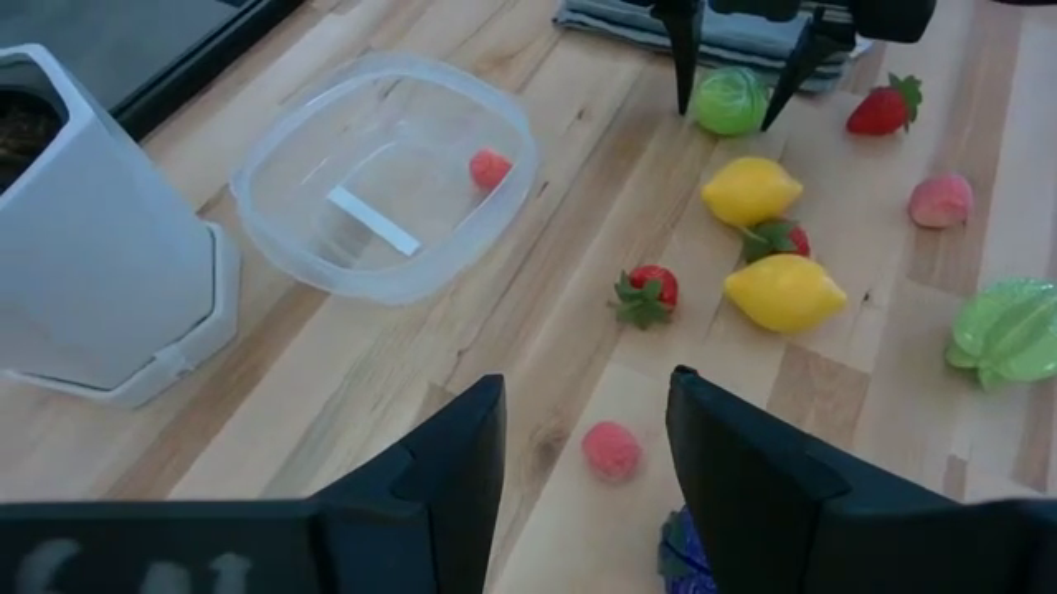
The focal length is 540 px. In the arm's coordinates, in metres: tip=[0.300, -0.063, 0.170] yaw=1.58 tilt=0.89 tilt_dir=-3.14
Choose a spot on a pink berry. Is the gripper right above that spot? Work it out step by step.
Pink berry: at (611, 449)
Where the gripper would land: (553, 530)
Gap right in the picture ≈ 0.028 m
Gap up in the picture ≈ 0.035 m
Picture right, in the arm's axes = (cos(yaw), sin(yaw)) = (cos(1.58), sin(1.58)) = (-0.009, 1.000)
Picture up, in the arm's axes = (-sin(yaw), cos(yaw)) = (-1.000, -0.009)
Move = gap right * picture right + gap up * picture up = 0.028 * (-0.009, 1.000) + 0.035 * (-1.000, -0.009) = (-0.035, 0.028) m
Goal = tip + move = (0.300, -0.063) + (-0.035, 0.028) = (0.265, -0.035) m
Distance to move = sqrt((-0.035)^2 + 0.028^2) = 0.045 m
Lined up (within 0.02 m)? 0.045 >= 0.02, so no
